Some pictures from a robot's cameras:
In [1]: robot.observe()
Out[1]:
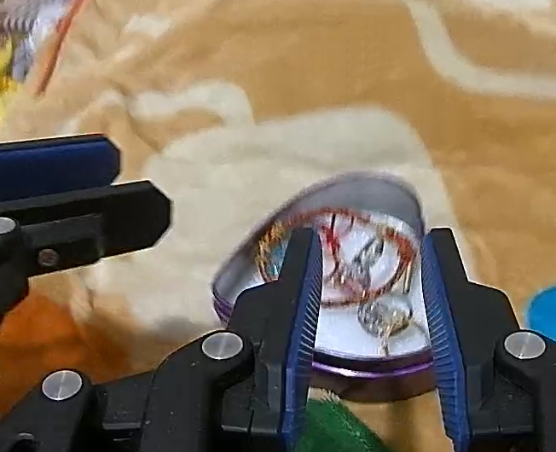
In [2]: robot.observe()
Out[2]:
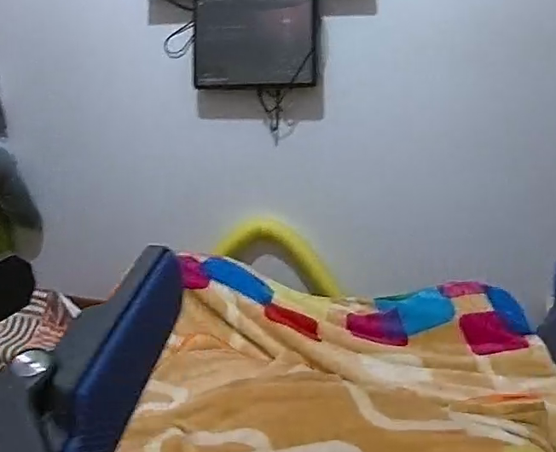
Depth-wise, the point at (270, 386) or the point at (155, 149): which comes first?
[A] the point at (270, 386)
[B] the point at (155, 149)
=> A
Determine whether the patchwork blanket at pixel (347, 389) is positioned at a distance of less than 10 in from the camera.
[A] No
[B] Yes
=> A
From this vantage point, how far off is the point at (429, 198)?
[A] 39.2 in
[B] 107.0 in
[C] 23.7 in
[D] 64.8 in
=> D
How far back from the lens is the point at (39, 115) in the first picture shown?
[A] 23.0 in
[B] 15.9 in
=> B
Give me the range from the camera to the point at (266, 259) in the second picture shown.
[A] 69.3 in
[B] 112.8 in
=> A
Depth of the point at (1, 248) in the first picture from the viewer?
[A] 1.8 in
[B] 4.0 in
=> B
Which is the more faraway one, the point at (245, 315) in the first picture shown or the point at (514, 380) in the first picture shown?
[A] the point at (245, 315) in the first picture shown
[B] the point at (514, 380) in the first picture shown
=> A
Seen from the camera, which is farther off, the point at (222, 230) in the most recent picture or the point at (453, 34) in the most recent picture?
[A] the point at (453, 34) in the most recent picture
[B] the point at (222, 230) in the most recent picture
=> B
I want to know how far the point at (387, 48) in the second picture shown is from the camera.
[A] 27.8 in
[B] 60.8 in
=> B
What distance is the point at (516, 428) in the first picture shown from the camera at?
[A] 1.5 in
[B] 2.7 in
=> B
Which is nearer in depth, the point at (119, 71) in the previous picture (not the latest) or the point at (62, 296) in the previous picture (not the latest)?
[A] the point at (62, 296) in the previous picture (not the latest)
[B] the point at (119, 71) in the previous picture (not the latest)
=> A
